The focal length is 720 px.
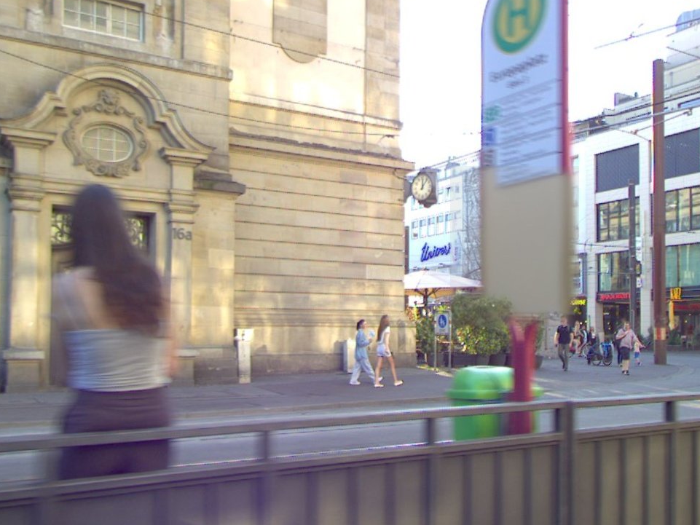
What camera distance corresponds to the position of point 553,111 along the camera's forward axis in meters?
3.09

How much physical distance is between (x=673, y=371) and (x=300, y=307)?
39.8 feet

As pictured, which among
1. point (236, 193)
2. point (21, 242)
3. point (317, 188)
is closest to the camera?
point (21, 242)

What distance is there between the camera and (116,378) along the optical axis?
217cm

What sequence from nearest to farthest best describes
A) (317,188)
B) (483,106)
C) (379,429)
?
(483,106)
(379,429)
(317,188)

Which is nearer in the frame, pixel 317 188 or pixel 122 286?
pixel 122 286

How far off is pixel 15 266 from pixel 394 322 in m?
11.1

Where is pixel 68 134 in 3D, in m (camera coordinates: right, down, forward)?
(-6.20, -2.70, 15.85)

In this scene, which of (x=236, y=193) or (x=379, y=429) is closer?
(x=379, y=429)

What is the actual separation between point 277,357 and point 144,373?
17856mm

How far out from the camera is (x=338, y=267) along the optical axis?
21.5m

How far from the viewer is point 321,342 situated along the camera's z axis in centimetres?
2072

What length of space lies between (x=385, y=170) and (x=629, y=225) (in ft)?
130

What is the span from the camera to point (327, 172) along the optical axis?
21488 millimetres

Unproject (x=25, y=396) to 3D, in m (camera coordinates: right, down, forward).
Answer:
(-6.02, 2.39, 13.13)

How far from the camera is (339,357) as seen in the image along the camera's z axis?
20782mm

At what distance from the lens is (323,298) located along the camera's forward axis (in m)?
21.2

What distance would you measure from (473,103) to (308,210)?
17707 millimetres

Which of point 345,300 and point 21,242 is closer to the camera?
point 21,242

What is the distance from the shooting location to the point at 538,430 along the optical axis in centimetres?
1013

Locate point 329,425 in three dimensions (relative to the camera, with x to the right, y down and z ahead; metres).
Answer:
(-0.30, 2.30, 10.37)

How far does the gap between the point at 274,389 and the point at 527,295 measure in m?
12.9

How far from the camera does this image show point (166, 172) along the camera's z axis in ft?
55.6
